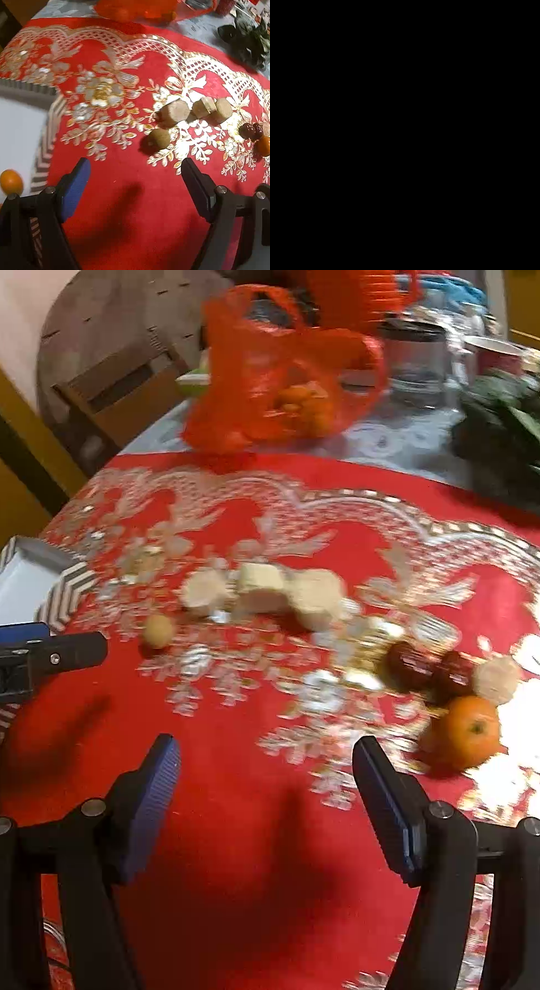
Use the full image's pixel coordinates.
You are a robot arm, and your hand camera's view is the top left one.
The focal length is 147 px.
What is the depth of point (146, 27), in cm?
24.1
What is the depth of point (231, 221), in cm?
4.6
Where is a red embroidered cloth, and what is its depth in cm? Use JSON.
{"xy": [113, 198], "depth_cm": 14.6}
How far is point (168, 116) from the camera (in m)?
0.167
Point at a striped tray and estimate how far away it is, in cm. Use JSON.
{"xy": [49, 132], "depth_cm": 13.4}
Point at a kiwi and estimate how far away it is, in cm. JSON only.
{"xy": [158, 140], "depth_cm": 15.4}
